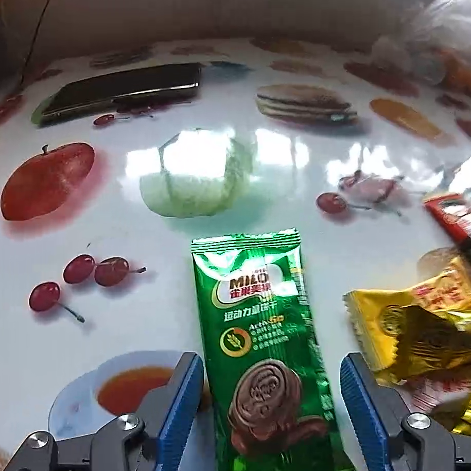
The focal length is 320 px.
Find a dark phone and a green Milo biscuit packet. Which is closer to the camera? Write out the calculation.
Dark phone: at (122, 89), depth: about 23.7 cm
Green Milo biscuit packet: at (261, 316), depth: about 13.1 cm
Depths: 13.1 < 23.7
Closer to the camera: green Milo biscuit packet
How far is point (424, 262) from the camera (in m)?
0.171
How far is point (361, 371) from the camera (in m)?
0.102
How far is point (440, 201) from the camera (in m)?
0.192
